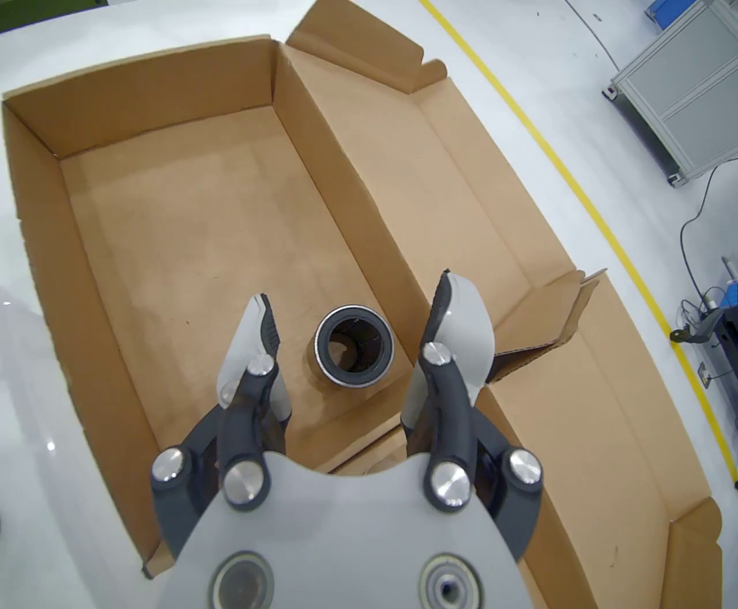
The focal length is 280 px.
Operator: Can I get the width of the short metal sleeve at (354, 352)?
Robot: 0.052 m
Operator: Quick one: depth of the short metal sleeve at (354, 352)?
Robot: 0.230 m
